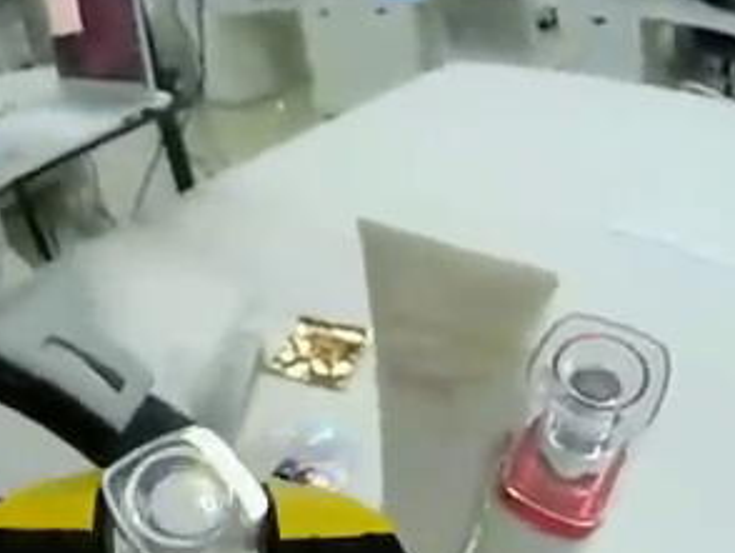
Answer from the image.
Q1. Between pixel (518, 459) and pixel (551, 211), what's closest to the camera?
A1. Pixel (518, 459), by the look of it.

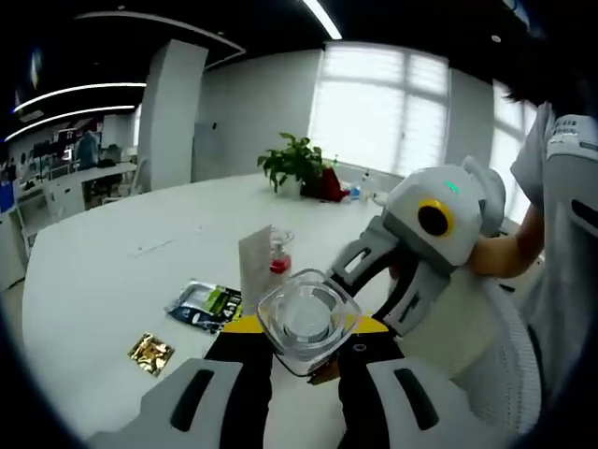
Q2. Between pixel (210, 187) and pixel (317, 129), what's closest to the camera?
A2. Pixel (210, 187), by the look of it.

